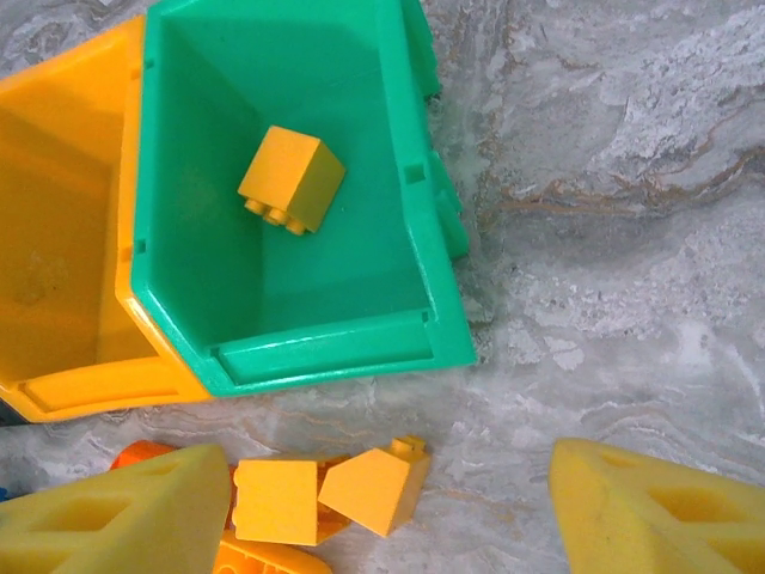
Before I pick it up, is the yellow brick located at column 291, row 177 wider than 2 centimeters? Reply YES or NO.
YES.
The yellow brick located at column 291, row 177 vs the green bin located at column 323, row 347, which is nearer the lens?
The green bin.
